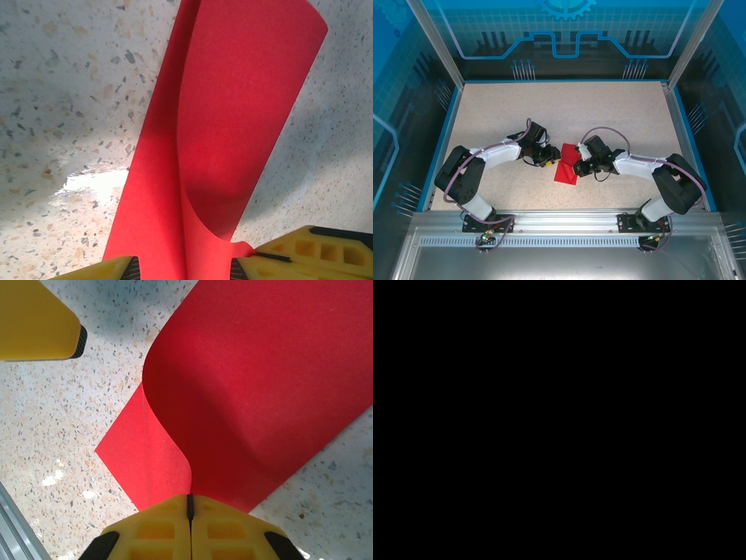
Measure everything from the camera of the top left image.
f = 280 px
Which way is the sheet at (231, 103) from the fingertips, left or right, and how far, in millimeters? 23 mm right
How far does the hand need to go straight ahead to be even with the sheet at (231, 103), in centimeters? 7.6 cm
